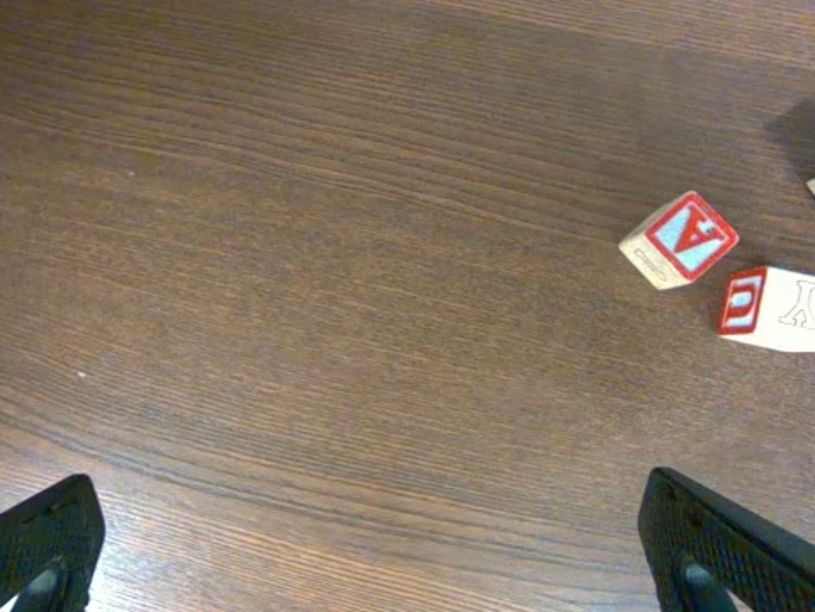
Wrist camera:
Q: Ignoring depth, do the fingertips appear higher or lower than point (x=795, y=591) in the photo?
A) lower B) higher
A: B
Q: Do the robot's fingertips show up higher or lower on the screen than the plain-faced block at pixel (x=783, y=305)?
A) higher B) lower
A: B
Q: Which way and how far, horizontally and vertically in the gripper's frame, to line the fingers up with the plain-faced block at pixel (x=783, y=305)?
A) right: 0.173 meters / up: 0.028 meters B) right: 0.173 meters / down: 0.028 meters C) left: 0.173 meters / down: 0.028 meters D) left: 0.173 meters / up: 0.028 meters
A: B
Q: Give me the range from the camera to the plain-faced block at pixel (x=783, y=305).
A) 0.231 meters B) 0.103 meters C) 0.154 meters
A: A
